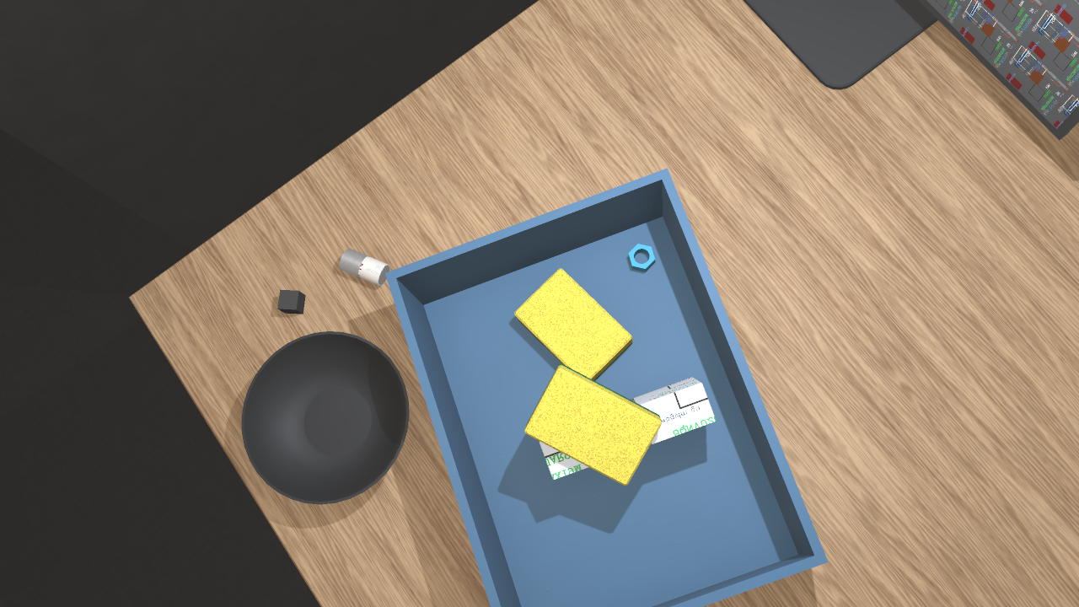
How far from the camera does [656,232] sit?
111.5cm

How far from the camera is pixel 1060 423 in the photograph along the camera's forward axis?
3.346 feet

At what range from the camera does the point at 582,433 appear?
37.94 inches

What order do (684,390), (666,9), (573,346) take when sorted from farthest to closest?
(666,9)
(573,346)
(684,390)

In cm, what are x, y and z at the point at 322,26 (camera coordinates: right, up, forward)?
(-30.3, 38.7, 142.1)

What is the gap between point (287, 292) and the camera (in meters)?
1.13

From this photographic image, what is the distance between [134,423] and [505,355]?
133.3 centimetres

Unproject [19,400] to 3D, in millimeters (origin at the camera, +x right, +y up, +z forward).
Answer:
(-1116, -209, 2184)

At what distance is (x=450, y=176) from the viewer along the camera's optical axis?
1163 millimetres

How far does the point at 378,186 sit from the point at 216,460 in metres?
1.14

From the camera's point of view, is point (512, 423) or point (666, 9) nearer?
point (512, 423)

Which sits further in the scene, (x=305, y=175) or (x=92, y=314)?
(x=92, y=314)

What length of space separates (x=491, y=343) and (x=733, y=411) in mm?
269

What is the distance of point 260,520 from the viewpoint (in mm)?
2058

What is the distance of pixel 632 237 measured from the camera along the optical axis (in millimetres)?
1117

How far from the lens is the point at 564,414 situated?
0.96 m

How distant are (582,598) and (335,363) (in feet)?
1.20
